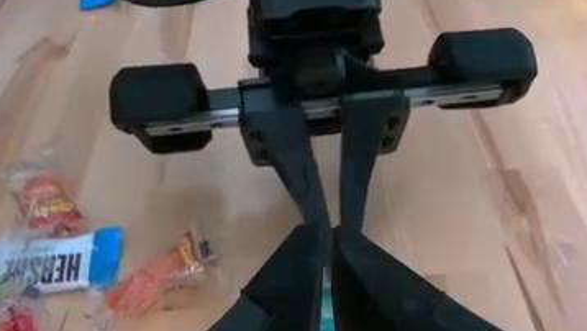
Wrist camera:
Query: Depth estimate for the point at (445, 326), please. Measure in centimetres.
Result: 6.7cm
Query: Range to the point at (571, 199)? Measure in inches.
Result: 11.0in
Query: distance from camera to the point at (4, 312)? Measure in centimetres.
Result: 22.7cm
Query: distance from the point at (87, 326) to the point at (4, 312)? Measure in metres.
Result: 0.035m
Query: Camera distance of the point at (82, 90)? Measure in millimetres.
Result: 361mm
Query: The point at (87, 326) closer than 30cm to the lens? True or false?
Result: true
